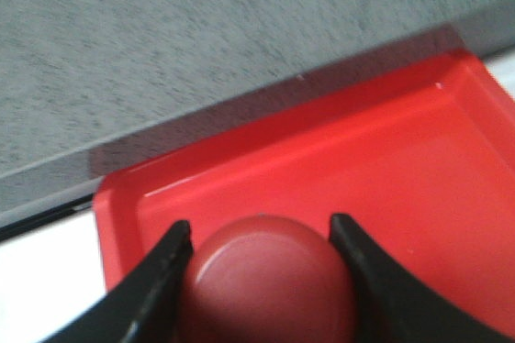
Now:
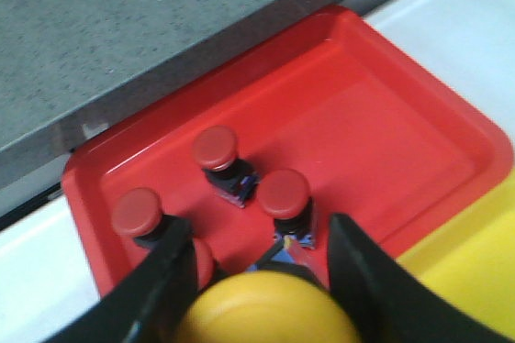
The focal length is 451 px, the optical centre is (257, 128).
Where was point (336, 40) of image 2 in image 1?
[447, 90]
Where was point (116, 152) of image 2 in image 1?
[160, 176]
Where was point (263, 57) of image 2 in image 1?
[356, 97]
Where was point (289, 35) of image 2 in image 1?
[394, 77]
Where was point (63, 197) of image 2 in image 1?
[92, 213]
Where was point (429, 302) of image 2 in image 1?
on the gripper
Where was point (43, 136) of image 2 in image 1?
[81, 158]
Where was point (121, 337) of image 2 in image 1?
on the gripper
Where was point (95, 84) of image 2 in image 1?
[153, 105]
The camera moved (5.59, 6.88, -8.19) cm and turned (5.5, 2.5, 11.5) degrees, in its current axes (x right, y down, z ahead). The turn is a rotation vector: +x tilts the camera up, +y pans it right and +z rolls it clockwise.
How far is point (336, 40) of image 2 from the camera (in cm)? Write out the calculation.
In image 1: (447, 90)
Lens distortion: small
With the camera's turn undone = (447, 90) rotated by (-5.5, -2.5, -11.5) degrees = (416, 99)
Shift in x = 416 − 336 = 80 px
Pixels from centre = 416 − 257 = 159 px
Depth = (focal length × move right − pixels from centre × move ahead) / shift = (451 × 5.59 − 159 × (-8.19)) / 80 = (2521.09 − (-1302.21)) / 80 = 3823.3 / 80 = 47.8 cm
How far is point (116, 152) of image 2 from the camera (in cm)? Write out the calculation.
In image 1: (160, 176)
Lens distortion: small
With the camera's turn undone = (160, 176) rotated by (-5.5, -2.5, -11.5) degrees = (154, 242)
Shift in y = 242 − 152 = 90 px
Pixels from centre = 242 − 128 = 114 px
Depth = (focal length × move down − pixels from centre × move ahead) / shift = (451 × 6.88 − 114 × (-8.19)) / 90 = (3102.88 − (-933.66)) / 90 = 4036.54 / 90 = 44.9 cm
